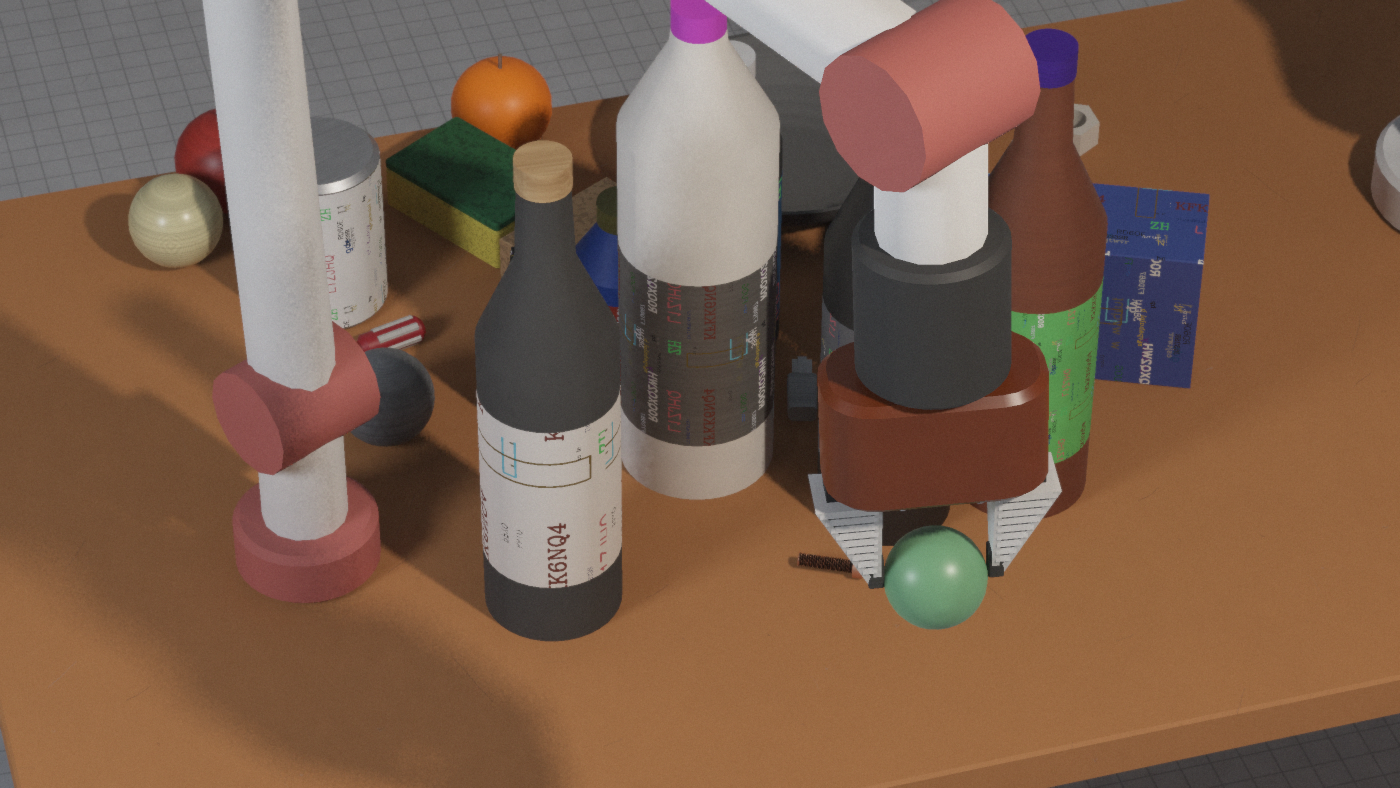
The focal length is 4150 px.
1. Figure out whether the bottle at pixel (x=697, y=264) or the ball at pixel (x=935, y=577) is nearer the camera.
the ball
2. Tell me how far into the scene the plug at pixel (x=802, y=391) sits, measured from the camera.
about 2.4 m
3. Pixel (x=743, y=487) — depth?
about 2.4 m
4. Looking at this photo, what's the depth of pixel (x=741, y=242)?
about 2.2 m
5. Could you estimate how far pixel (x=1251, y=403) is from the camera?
about 2.4 m
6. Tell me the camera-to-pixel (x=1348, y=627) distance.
about 2.3 m
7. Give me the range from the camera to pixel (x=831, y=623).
about 2.3 m
